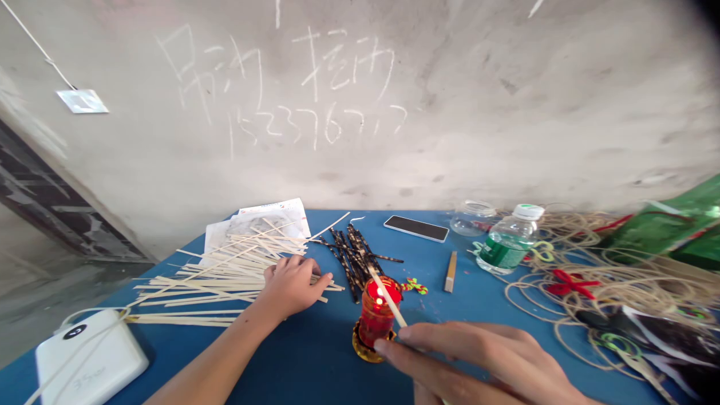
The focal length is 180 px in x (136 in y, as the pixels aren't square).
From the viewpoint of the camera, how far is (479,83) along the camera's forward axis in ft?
1.495

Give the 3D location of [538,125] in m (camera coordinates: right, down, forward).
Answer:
(0.462, -0.268, 0.516)

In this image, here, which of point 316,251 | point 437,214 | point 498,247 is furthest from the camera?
point 437,214

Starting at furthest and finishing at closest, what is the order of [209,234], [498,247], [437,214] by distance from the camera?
[437,214] > [209,234] > [498,247]

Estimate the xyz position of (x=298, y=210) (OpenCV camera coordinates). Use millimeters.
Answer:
(-230, 38, 643)

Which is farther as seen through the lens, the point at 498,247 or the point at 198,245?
the point at 198,245

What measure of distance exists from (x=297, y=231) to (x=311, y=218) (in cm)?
10.1

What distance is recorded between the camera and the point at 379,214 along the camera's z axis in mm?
625

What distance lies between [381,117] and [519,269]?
0.572 metres

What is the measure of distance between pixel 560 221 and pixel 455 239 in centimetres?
30.4

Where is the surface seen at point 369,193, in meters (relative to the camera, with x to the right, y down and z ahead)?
(0.034, -0.042, 0.660)

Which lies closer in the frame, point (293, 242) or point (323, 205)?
point (293, 242)

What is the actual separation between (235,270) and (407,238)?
1.353 feet

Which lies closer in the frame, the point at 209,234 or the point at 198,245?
the point at 198,245

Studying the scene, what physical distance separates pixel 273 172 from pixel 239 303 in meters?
0.495

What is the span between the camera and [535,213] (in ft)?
1.032

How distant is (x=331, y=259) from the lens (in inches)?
15.57

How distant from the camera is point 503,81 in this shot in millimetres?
458

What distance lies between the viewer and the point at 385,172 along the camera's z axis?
1.990 feet

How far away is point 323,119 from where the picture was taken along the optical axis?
50.2 cm

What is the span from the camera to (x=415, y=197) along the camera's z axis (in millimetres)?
662

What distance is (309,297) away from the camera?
25.9 cm

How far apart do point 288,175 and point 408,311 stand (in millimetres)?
581
